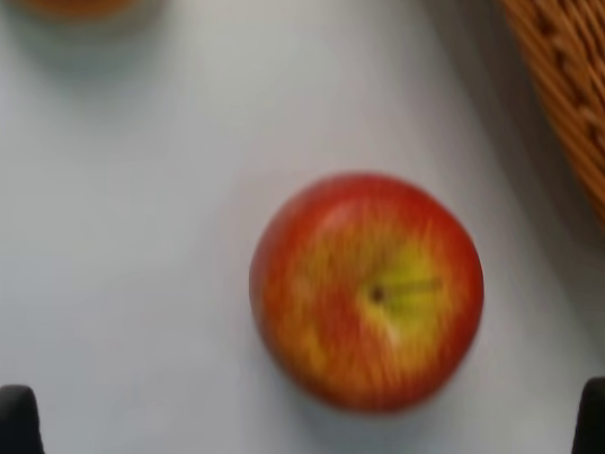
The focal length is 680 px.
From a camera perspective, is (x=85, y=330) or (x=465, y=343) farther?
(x=85, y=330)

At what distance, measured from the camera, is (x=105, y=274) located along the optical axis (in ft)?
0.875

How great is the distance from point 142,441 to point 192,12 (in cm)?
17.0

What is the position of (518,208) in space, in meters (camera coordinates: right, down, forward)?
(0.093, -0.008, 0.298)

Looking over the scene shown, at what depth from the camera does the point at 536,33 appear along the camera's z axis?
0.226 meters

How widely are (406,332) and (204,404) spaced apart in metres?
0.113

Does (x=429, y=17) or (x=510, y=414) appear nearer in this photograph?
(x=429, y=17)

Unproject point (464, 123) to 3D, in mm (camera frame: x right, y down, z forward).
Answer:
(66, -42, 283)

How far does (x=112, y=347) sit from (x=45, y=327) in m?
0.026

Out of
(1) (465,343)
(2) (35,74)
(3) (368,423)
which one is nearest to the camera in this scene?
(1) (465,343)

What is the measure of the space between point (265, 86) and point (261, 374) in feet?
0.387

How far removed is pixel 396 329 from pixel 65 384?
0.465 feet

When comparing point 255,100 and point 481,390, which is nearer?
point 255,100

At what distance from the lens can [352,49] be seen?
268 millimetres

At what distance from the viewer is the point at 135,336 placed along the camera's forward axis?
0.273 meters

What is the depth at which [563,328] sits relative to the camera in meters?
0.315

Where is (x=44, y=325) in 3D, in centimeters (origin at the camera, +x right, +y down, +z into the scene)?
(-10.0, 3.8, 26.6)

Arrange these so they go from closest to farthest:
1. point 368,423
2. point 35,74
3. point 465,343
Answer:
point 465,343 < point 35,74 < point 368,423

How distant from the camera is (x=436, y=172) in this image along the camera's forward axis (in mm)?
287

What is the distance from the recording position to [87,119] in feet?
0.837

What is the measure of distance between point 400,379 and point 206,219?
0.105 meters

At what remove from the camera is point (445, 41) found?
273 mm

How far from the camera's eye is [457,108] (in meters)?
0.281
